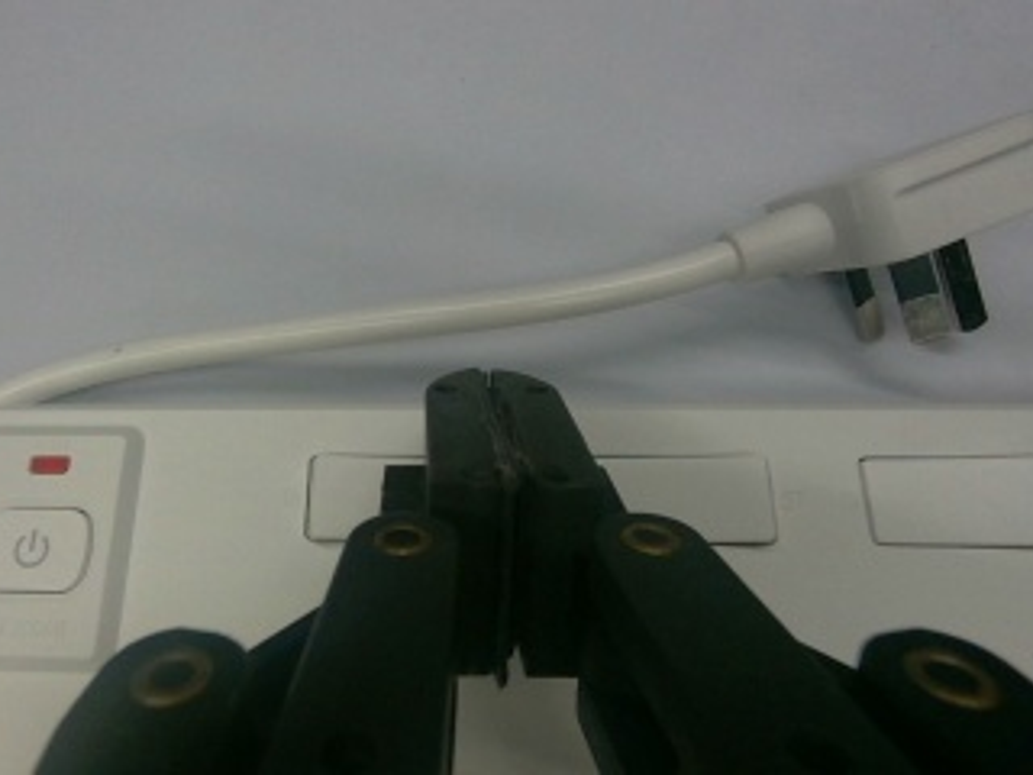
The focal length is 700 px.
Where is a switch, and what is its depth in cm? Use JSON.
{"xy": [33, 544], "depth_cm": 11.3}
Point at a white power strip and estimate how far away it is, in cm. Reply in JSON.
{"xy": [895, 518], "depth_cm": 10.7}
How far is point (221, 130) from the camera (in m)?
0.170
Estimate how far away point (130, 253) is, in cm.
16.0
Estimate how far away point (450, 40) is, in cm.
17.5
